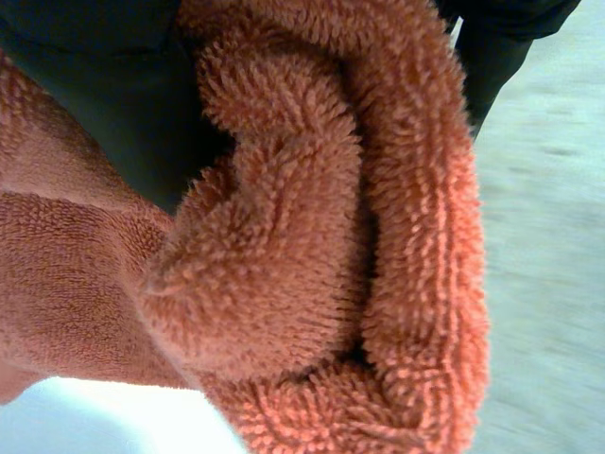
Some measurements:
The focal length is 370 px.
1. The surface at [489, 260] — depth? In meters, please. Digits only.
0.465
